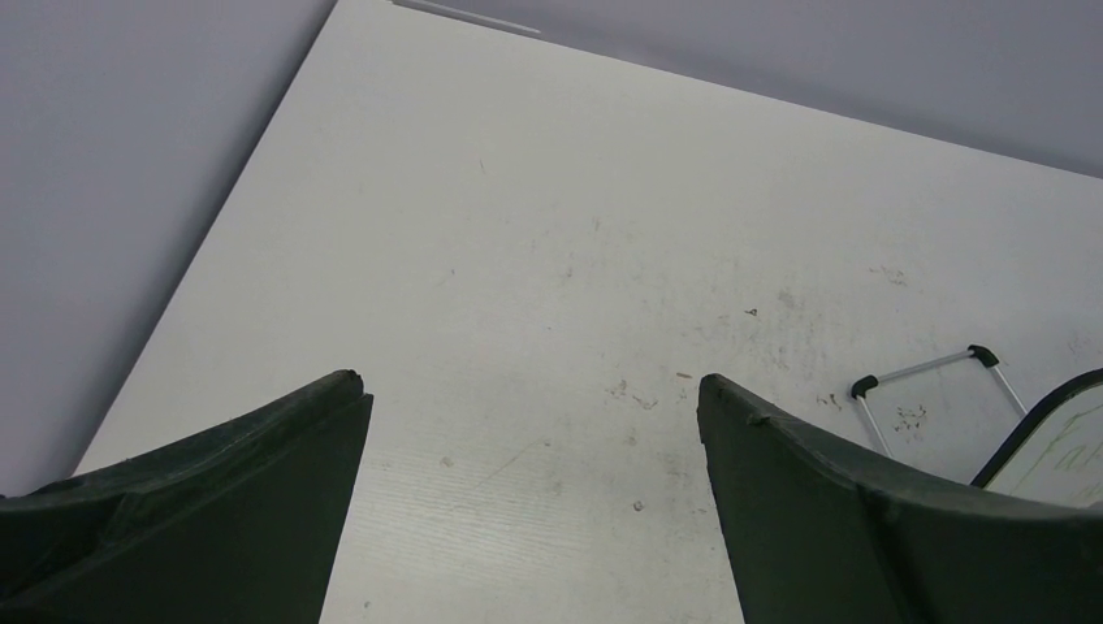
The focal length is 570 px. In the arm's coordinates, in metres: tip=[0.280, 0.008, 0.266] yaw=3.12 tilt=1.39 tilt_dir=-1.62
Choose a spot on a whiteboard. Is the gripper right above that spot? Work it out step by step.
Whiteboard: pixel (1051, 473)
Where the gripper would land: (479, 528)
Error right in the picture ~ 0.298 m
Error up in the picture ~ 0.018 m
Picture right, in the arm's axes = (cos(yaw), sin(yaw)) = (cos(3.12), sin(3.12)) = (-1.000, 0.022)
Picture up, in the arm's axes = (-sin(yaw), cos(yaw)) = (-0.022, -1.000)
Move = error right * picture right + error up * picture up = 0.298 * (-1.000, 0.022) + 0.018 * (-0.022, -1.000) = (-0.298, -0.011) m
New position = tip + move = (0.280, 0.008) + (-0.298, -0.011) = (-0.018, -0.003) m
Distance to move = sqrt((-0.298)**2 + (-0.011)**2) = 0.298 m
Lined up (within 0.02 m)? 0.298 >= 0.02, so no
